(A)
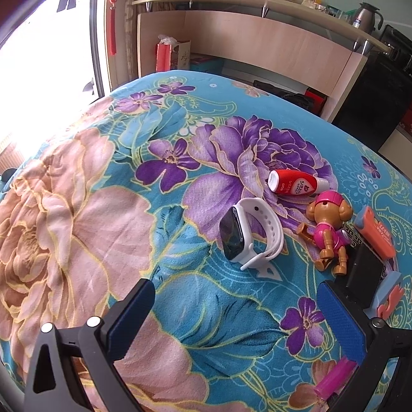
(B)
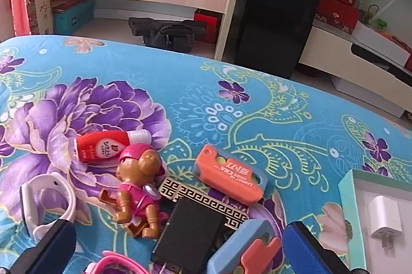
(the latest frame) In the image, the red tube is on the left.
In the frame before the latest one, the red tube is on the right.
